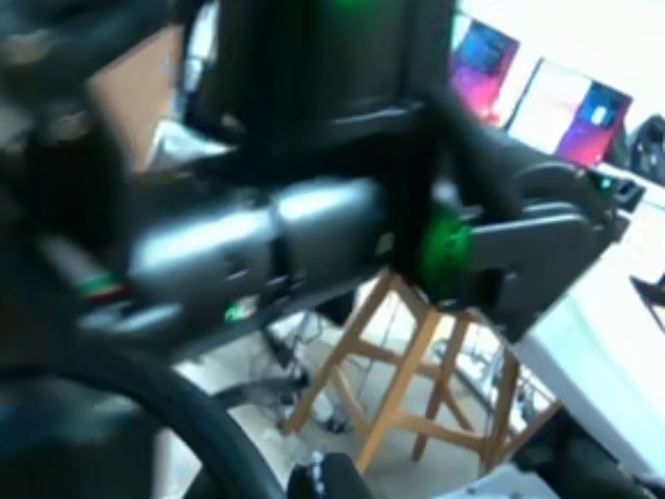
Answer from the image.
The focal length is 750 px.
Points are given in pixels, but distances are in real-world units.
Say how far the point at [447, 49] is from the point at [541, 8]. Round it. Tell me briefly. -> roughly 4.42 meters
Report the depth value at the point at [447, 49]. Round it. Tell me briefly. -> About 0.23 meters from the camera.
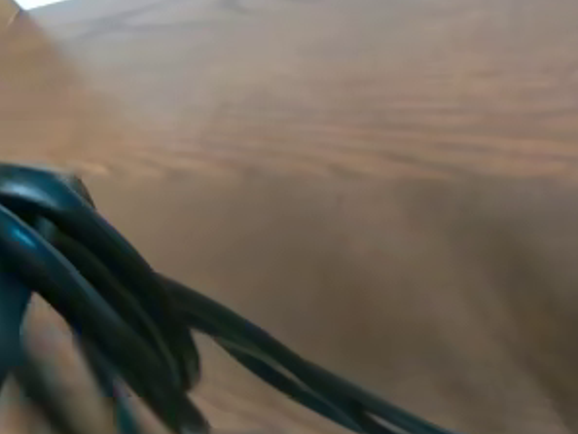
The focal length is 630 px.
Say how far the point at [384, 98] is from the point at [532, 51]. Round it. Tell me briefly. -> roughly 0.11 meters
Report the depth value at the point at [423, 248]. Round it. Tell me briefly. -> About 0.38 meters from the camera.
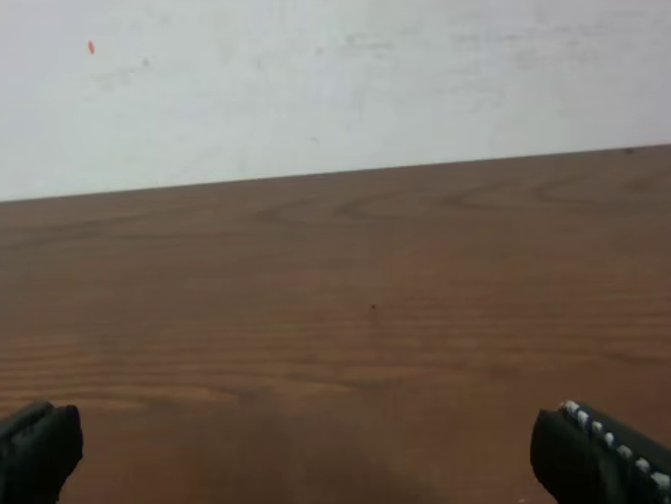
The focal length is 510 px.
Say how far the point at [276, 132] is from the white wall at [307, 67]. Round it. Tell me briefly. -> roughly 0.08 meters
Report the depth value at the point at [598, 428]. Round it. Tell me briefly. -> About 0.08 meters from the camera.
